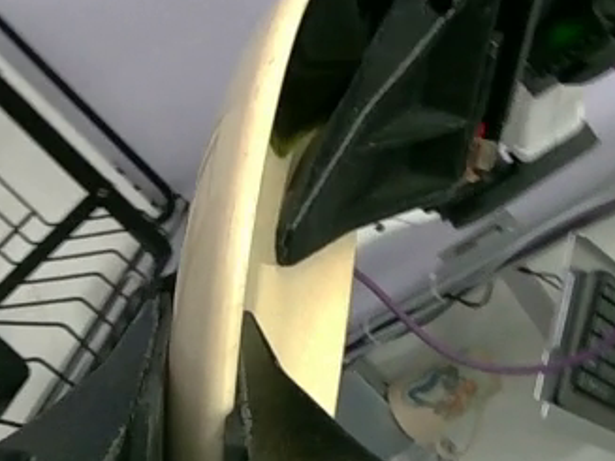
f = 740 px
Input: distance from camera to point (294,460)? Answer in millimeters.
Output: 34 mm
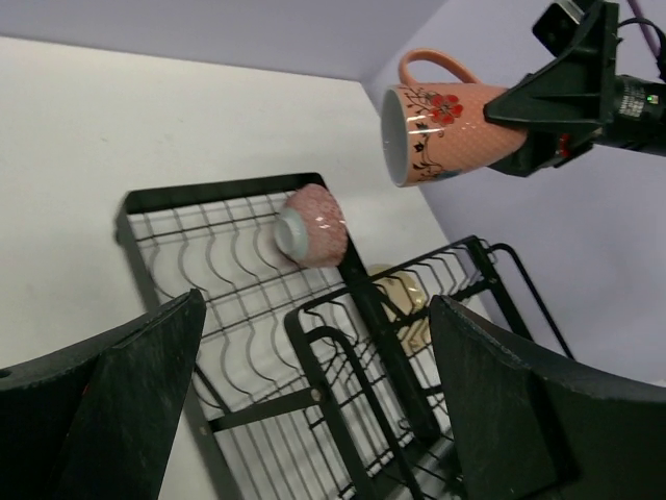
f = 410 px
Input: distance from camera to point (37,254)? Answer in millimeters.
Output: 406 mm
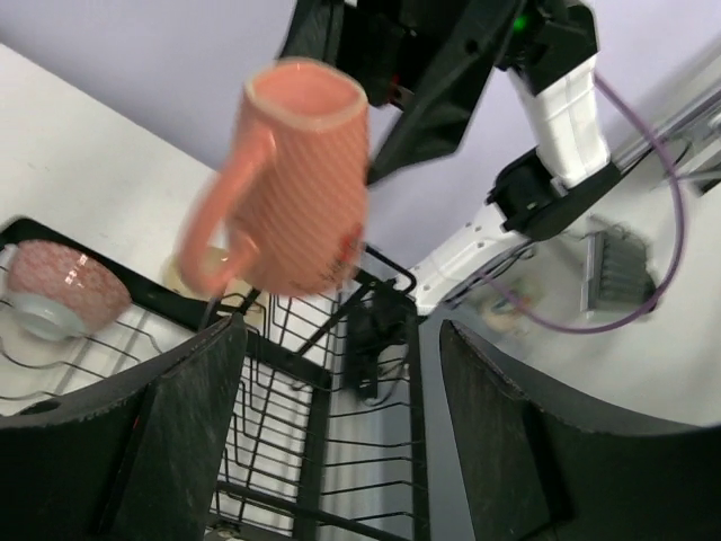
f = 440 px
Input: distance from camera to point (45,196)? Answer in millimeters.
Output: 571 mm
